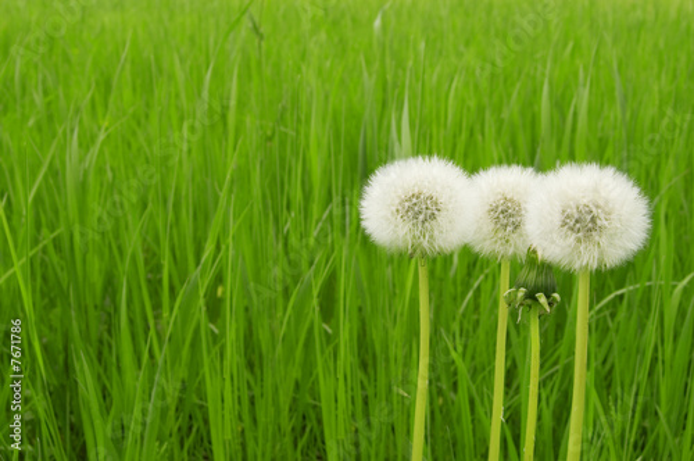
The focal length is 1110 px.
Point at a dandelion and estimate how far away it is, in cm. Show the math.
Position in the image: (503, 210)
Edges: (496, 257), (507, 167)
Apparent size = √((507 − 496)² + (257 − 167)²) = 91 px
Physical size ≈ 4.0 cm
Distance = focal length × physical size ÷ apparent size = 1110 × 4.0 ÷ 91 = 48.8 cm
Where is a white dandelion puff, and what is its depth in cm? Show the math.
Position in the image: (587, 218)
Edges: (528, 218), (650, 218)
Apparent size = 650 − 528 = 122 px
Physical size ≈ 4.9 cm
Distance = focal length × physical size ÷ apparent size = 1110 × 4.9 ÷ 122 = 44.6 cm
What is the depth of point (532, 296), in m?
0.453
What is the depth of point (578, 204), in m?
0.445
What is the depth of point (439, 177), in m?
0.491
